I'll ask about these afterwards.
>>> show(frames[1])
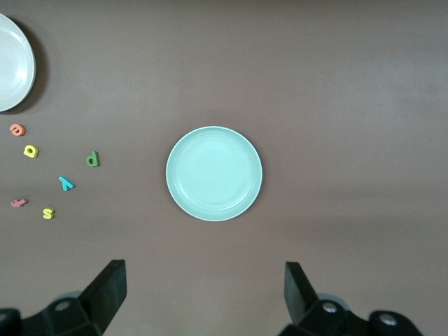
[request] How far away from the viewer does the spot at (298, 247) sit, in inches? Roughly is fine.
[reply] about 23 in
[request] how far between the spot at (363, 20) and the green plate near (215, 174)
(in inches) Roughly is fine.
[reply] about 16 in
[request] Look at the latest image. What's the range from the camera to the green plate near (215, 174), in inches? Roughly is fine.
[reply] about 23 in
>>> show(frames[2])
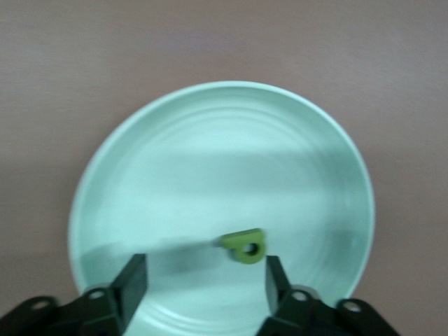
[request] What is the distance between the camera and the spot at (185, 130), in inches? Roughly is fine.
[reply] about 7 in
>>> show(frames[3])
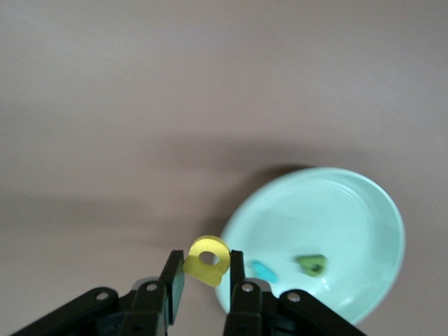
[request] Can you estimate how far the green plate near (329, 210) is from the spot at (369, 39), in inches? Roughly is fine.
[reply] about 7 in
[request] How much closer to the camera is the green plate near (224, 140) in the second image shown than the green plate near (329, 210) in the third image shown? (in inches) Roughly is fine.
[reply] 4 in
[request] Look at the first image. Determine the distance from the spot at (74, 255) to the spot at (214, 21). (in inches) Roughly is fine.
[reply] about 24 in
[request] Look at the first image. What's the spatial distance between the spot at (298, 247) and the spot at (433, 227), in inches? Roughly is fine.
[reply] about 11 in
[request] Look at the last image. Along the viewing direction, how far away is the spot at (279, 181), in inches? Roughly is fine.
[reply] about 10 in
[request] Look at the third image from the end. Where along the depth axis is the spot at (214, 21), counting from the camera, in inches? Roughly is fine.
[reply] about 21 in
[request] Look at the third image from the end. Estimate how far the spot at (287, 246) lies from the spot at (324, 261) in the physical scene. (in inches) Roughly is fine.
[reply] about 4 in
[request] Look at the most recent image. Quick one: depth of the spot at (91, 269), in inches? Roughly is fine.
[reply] about 10 in
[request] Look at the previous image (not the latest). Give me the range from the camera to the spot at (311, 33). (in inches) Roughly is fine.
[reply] about 7 in
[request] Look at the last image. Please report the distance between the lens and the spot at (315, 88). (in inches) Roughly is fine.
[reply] about 10 in
